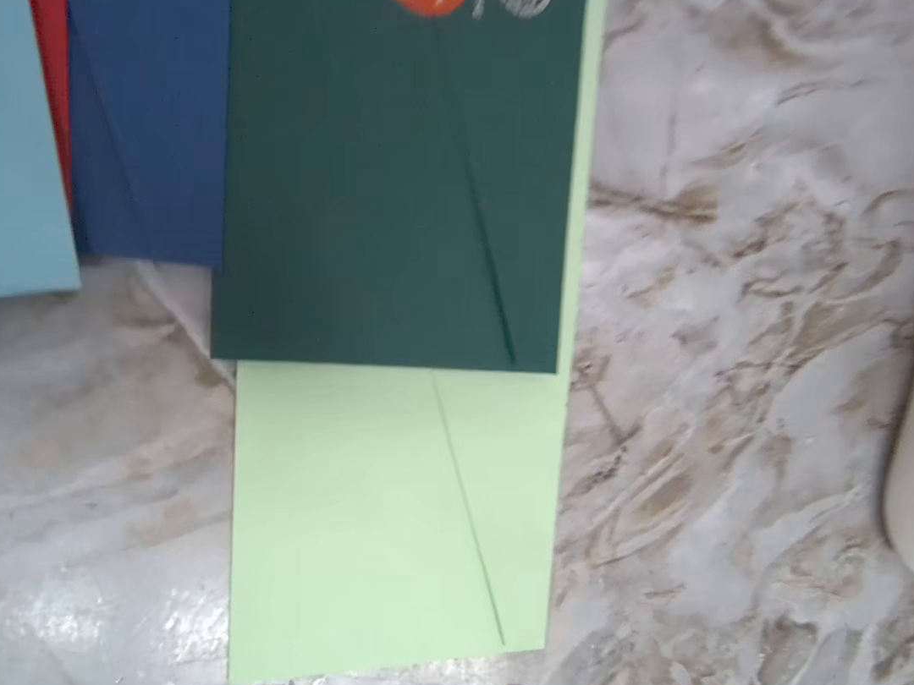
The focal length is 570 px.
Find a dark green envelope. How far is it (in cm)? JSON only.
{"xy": [402, 119], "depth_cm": 16.6}
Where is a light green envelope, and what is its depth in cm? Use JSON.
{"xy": [396, 468], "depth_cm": 18.2}
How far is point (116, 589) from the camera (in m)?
0.161
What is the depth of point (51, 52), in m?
0.137
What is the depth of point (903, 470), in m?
0.239
